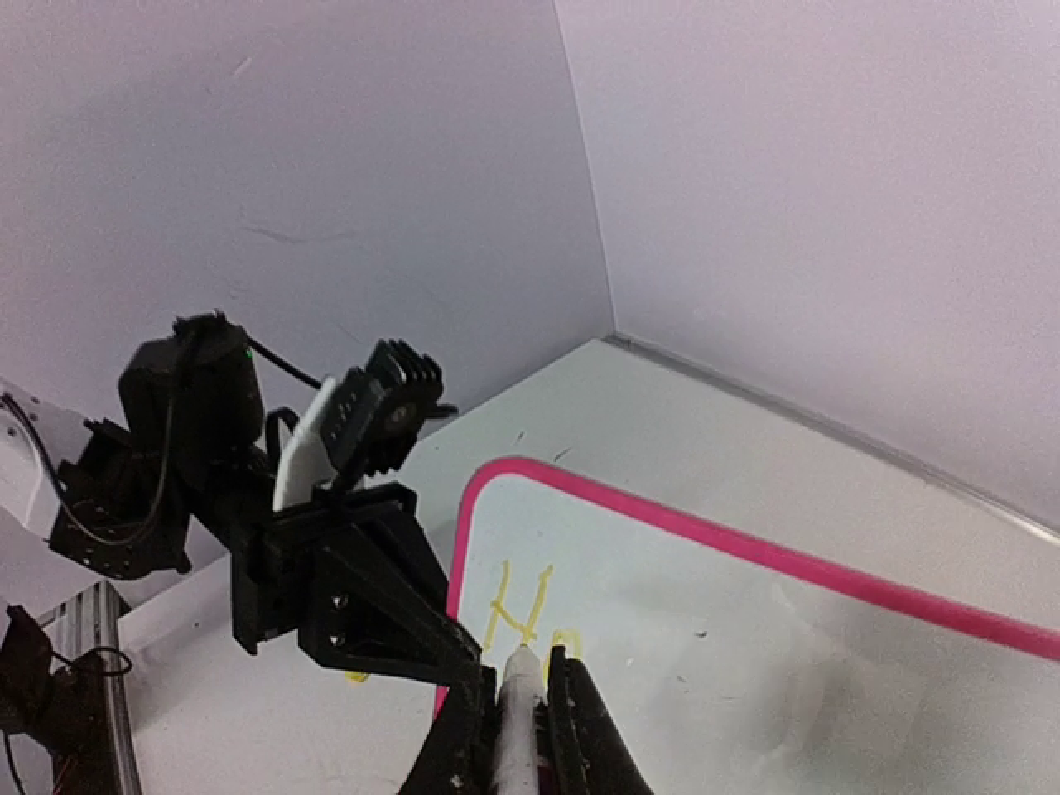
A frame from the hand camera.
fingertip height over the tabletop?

Around 28.1 cm

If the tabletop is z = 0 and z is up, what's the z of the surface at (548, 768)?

Around 29.6 cm

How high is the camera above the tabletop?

Around 37.4 cm

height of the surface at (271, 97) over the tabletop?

Around 41.2 cm

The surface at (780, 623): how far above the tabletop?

Around 24.3 cm

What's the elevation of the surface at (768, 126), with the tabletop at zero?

Around 28.6 cm

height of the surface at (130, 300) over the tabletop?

Around 28.5 cm

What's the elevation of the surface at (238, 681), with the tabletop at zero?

Around 0.0 cm

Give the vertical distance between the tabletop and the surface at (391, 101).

Around 36.9 cm

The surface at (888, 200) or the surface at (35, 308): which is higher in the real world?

The surface at (35, 308)

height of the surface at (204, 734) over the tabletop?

Around 0.0 cm

